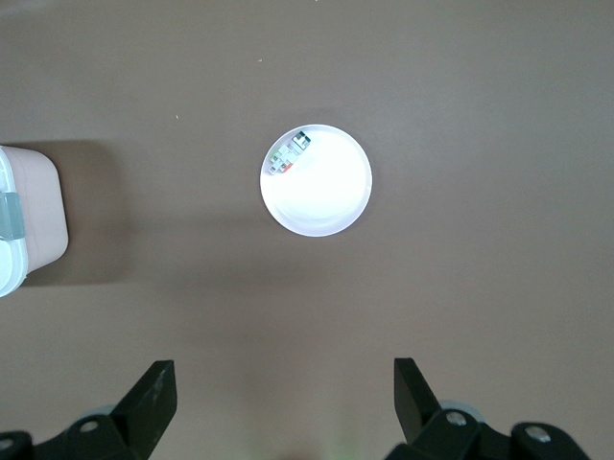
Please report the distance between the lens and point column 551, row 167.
61.0 cm
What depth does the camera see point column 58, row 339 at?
70.0 cm
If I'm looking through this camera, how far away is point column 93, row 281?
67.7 cm
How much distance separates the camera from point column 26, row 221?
53.1 cm
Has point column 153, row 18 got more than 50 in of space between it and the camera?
No
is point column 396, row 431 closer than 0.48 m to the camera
No
